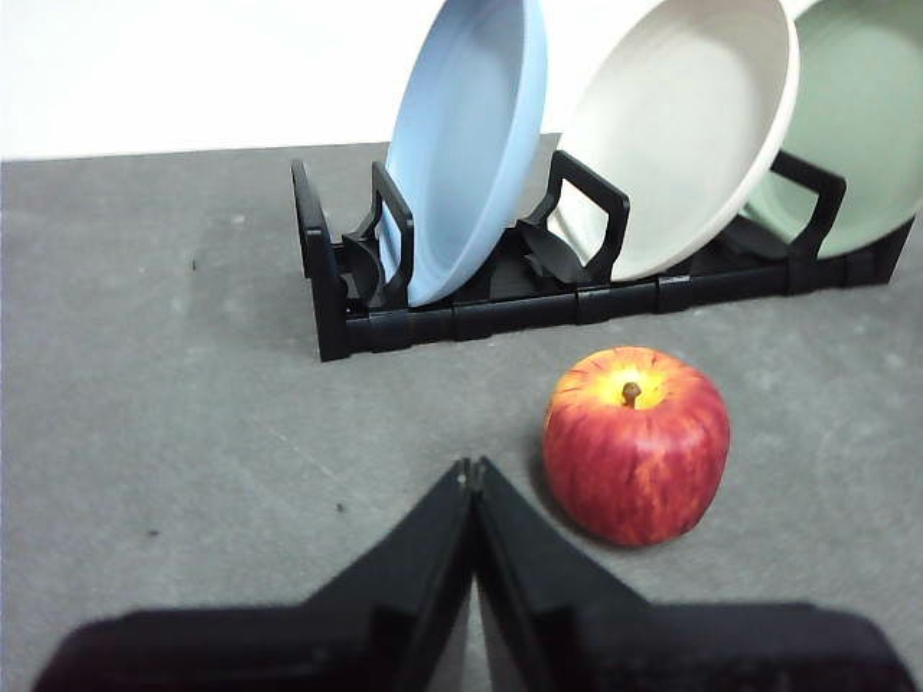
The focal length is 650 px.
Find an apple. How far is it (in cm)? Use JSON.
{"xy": [636, 443], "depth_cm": 23.4}
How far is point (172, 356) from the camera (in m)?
0.374
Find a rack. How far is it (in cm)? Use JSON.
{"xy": [534, 284], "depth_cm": 44.6}
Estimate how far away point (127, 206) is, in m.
0.558
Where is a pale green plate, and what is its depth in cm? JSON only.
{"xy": [857, 126], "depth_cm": 46.1}
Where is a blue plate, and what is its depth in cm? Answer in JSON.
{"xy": [469, 118], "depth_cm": 41.3}
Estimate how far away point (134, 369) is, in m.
0.362
